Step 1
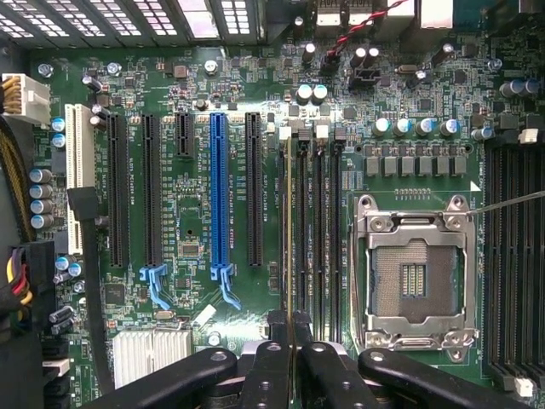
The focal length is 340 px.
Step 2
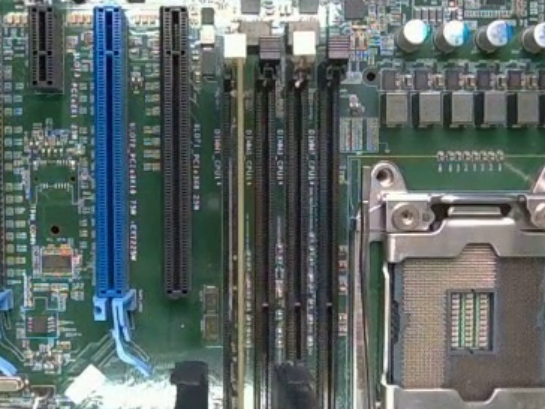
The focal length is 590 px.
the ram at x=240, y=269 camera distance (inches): 7
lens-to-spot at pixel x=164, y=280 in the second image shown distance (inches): 7
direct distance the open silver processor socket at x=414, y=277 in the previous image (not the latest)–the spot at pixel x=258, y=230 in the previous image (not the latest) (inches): 4
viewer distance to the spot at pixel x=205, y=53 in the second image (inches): 7
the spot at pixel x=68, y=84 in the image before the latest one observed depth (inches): 8
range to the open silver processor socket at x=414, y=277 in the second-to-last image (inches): 8
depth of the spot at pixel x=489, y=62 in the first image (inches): 8
